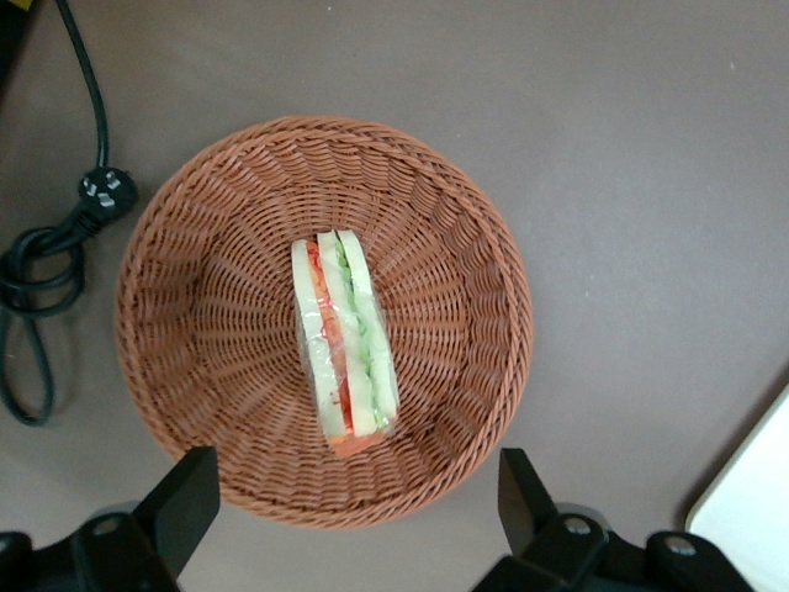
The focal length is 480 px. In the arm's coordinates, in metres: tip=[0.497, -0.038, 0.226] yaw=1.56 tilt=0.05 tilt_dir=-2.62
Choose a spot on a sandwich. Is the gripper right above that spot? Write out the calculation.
Sandwich: at (347, 352)
Spot straight below the gripper: (381, 365)
Gap right in the picture ≈ -0.021 m
Gap up in the picture ≈ 0.008 m
Picture right, in the arm's axes = (cos(yaw), sin(yaw)) = (cos(1.56), sin(1.56)) = (0.011, 1.000)
Picture up, in the arm's axes = (-sin(yaw), cos(yaw)) = (-1.000, 0.011)
Move = gap right · picture right + gap up · picture up = -0.021 · (0.011, 1.000) + 0.008 · (-1.000, 0.011) = (-0.008, -0.021) m
Target = tip + move = (0.497, -0.038) + (-0.008, -0.021) = (0.489, -0.059) m
Distance to move = √((-0.008)² + (-0.021)²) = 0.022 m
Lined up (within 0.02 m)? 0.022 ≥ 0.02, so no
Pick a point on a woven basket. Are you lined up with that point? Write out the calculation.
Woven basket: at (204, 321)
Spot straight below the gripper: (381, 365)
Gap right in the picture ≈ -0.144 m
Gap up in the picture ≈ 0.013 m
Picture right, in the arm's axes = (cos(yaw), sin(yaw)) = (cos(1.56), sin(1.56)) = (0.011, 1.000)
Picture up, in the arm's axes = (-sin(yaw), cos(yaw)) = (-1.000, 0.011)
Move = gap right · picture right + gap up · picture up = -0.144 · (0.011, 1.000) + 0.013 · (-1.000, 0.011) = (-0.015, -0.144) m
Target = tip + move = (0.497, -0.038) + (-0.015, -0.144) = (0.482, -0.182) m
Distance to move = √((-0.015)² + (-0.144)²) = 0.145 m
Lined up (within 0.02 m)? 0.145 ≥ 0.02, so no
